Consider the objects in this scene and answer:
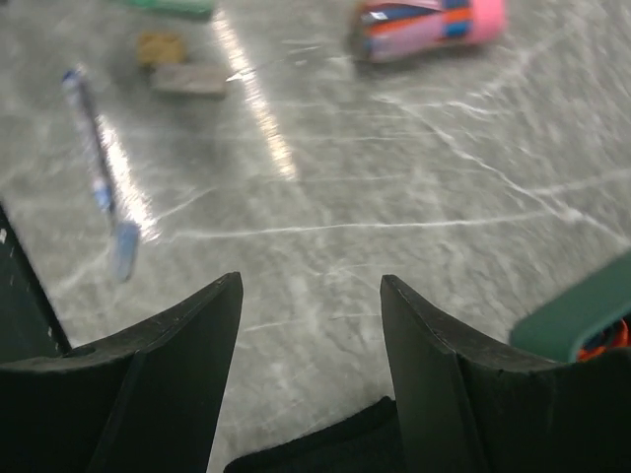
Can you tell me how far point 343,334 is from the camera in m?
0.32

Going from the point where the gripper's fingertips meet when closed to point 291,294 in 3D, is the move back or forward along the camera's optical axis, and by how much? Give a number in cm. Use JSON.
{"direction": "forward", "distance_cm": 16.7}

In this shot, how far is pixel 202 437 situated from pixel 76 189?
26.4 cm

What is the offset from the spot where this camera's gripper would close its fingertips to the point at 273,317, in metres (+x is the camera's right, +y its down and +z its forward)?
(-0.035, 0.049, 0.164)

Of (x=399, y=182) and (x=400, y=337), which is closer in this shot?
(x=400, y=337)

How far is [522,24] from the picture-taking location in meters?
0.36

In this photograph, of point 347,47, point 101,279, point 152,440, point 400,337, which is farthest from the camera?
point 347,47

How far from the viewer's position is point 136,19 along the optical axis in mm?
306

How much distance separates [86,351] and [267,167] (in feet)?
0.83

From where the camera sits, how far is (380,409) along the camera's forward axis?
30.5 cm

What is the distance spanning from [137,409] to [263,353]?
0.825 feet

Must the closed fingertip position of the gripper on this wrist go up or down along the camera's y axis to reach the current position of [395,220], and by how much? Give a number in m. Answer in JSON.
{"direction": "up", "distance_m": 0.030}

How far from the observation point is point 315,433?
11.94 inches

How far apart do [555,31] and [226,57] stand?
1.007 feet

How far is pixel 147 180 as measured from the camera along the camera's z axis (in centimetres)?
30.3

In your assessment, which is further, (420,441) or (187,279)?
(187,279)

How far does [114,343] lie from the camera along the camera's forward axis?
8.2 cm

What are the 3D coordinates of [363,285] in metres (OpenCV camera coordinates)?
(0.034, 0.043, 0.325)

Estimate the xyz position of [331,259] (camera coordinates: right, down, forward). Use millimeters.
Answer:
(7, 21, 322)

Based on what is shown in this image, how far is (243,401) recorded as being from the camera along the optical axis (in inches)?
12.09

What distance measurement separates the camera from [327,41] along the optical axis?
0.33 metres

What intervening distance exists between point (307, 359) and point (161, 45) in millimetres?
272

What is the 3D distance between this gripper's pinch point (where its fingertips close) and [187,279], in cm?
18.6

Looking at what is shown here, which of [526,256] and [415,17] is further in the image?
[526,256]

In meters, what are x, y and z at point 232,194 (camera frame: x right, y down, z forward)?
(-0.073, -0.032, 0.312)

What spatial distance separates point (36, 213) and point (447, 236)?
0.33m

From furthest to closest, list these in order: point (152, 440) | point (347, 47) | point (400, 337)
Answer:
point (347, 47) > point (400, 337) > point (152, 440)
